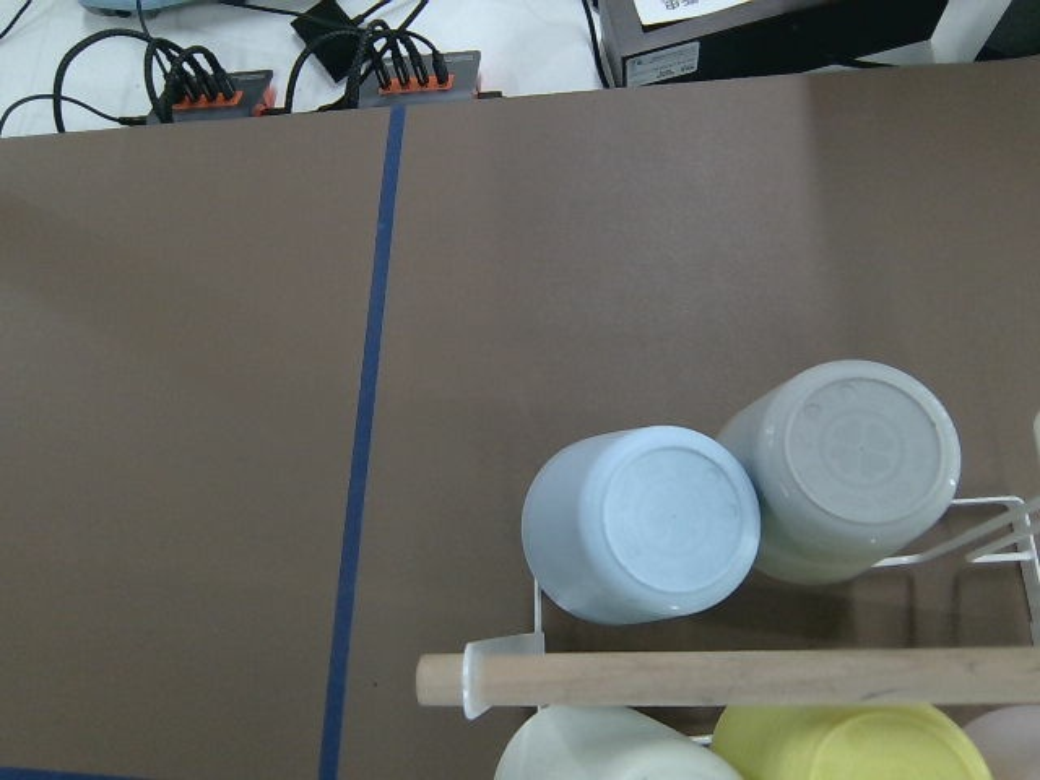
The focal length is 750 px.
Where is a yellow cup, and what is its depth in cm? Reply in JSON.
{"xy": [771, 743], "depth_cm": 21.0}
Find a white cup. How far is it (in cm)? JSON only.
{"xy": [641, 519], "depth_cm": 22.6}
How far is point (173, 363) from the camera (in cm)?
45.2
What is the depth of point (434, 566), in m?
0.39
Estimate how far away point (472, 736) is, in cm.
36.6
